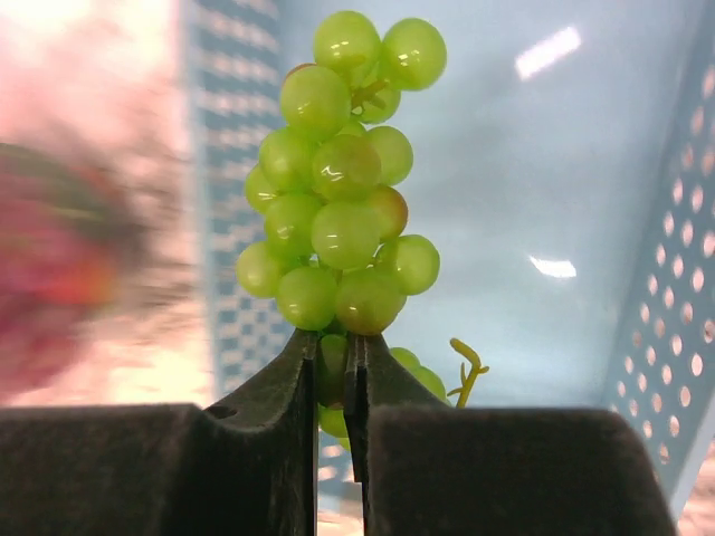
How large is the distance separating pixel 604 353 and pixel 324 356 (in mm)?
199

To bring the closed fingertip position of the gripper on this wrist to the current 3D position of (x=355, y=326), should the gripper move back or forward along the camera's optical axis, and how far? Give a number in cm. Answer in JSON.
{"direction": "back", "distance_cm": 3.1}

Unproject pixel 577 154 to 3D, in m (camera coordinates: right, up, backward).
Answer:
(0.107, 0.057, -0.215)

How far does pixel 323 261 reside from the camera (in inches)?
4.80

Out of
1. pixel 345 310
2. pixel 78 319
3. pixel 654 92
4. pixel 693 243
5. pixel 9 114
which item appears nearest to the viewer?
pixel 345 310

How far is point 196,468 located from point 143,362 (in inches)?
13.44

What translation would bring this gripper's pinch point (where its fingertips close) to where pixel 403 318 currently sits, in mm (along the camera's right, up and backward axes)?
(34, -11, -117)

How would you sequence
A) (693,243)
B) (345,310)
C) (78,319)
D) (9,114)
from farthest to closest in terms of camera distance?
(9,114) → (78,319) → (693,243) → (345,310)

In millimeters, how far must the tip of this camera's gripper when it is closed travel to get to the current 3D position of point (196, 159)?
92

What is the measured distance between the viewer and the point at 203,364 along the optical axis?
12.58 inches

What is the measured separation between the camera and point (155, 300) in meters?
0.309

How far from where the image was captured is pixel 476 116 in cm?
22.0

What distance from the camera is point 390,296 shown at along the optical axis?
120 millimetres

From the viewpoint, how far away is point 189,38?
164mm

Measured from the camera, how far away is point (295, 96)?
117mm

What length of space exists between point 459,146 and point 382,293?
0.137 m

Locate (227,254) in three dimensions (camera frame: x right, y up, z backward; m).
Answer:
(-0.061, 0.007, -0.202)

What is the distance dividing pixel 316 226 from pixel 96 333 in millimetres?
293

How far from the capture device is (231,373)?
212 mm

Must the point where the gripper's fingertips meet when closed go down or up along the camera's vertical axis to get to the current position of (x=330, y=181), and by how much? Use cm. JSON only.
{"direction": "up", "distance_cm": 4.1}

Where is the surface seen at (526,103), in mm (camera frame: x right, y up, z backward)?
(82, 81, -213)

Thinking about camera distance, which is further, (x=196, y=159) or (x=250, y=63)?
(x=250, y=63)

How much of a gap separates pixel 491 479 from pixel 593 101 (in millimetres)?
224

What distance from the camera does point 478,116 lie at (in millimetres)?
220

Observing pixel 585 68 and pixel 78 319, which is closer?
pixel 585 68

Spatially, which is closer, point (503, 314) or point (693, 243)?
point (693, 243)

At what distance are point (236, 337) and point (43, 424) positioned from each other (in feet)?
0.607
